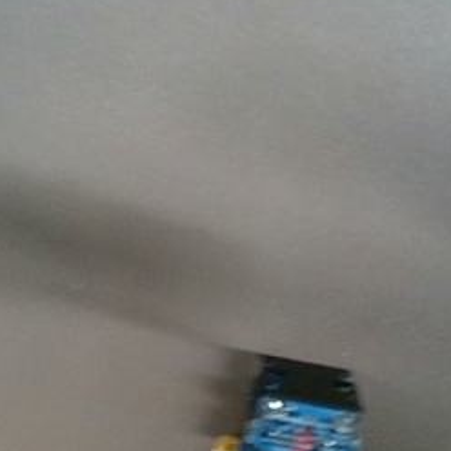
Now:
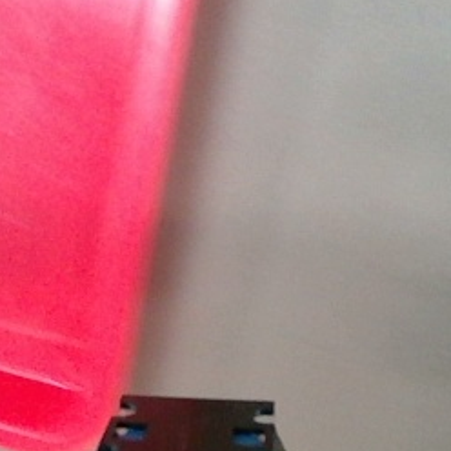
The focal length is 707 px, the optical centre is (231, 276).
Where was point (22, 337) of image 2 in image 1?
out of view
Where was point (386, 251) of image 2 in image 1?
out of view
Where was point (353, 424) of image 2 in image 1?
out of view
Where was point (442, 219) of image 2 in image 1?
[59, 99]
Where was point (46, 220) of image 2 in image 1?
out of view
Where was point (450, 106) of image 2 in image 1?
out of view
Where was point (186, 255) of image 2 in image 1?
out of view
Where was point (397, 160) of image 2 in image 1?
out of view
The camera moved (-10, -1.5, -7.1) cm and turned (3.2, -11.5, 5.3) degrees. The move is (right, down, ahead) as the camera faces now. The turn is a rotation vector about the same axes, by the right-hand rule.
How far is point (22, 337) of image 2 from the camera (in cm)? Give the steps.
Same point in image 1: out of view, so can't triangulate
Estimated depth ≈ 34.5 cm
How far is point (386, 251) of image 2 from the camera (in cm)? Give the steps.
Same point in image 1: out of view, so can't triangulate
Estimated depth ≈ 30.2 cm
